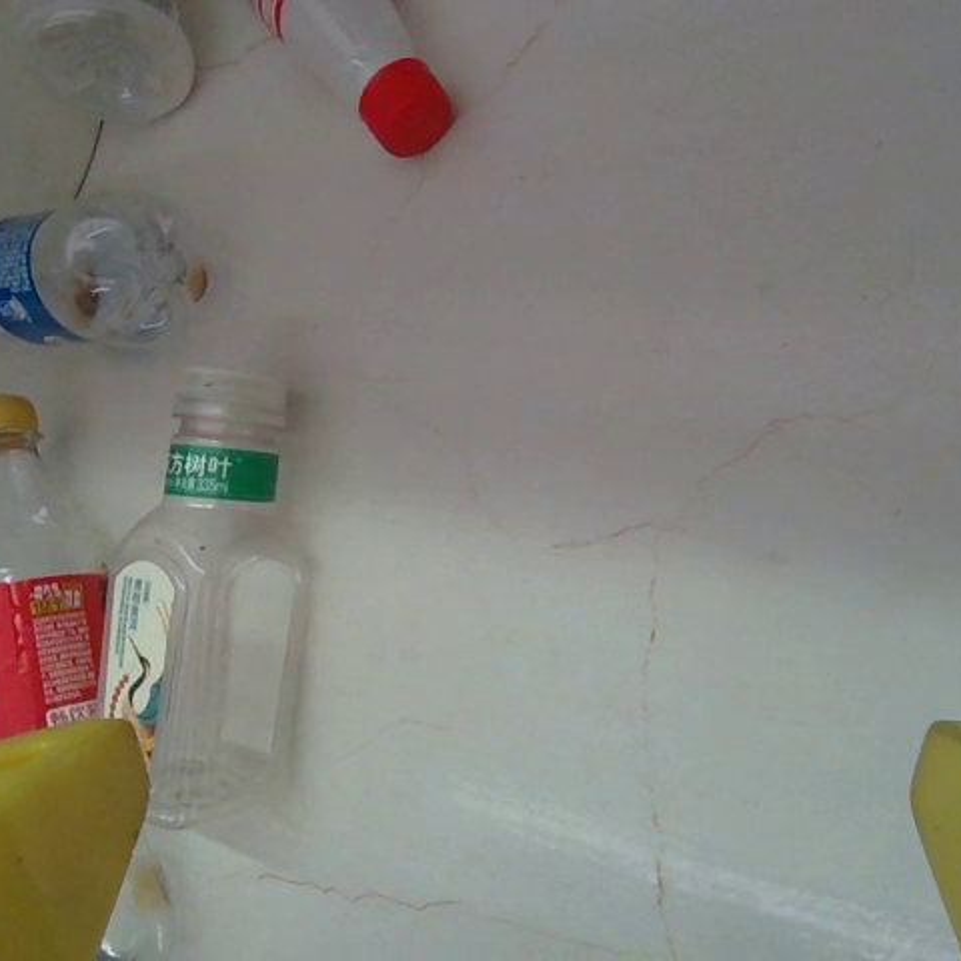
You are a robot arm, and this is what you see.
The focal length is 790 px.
Edge to edge, the red cap at [405, 105] spans 30 millimeters.
The true length of the green label at [199, 471], not its pixel size, is 38 millimeters.
In camera coordinates, the red cap at [405, 105] has a depth of 273 millimeters.
To grasp the green label at [199, 471], the gripper must open about 18 millimeters.
The z-distance from the camera to the green label at [199, 471] is 281 millimeters.
